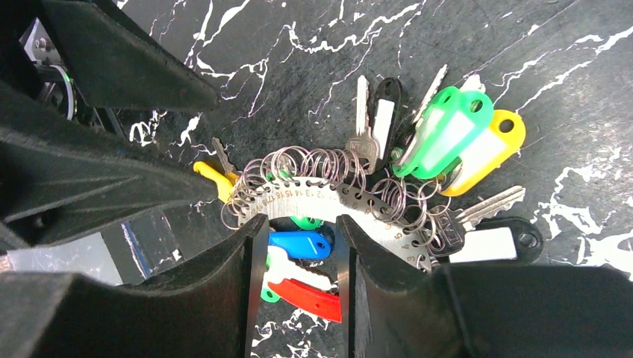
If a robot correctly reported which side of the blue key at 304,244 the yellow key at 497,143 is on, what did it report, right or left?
right
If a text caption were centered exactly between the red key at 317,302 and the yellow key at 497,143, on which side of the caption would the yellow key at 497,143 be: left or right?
right
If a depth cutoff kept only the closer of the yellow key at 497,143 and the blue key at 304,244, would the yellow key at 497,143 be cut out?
no
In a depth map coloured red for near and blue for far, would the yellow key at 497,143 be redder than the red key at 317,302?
yes
